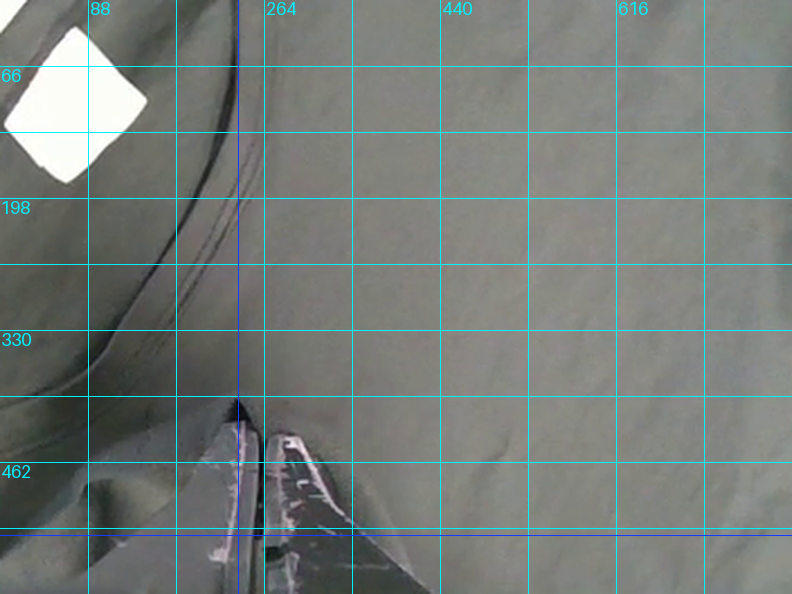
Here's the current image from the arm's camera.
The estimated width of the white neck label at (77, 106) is 1.3 in.
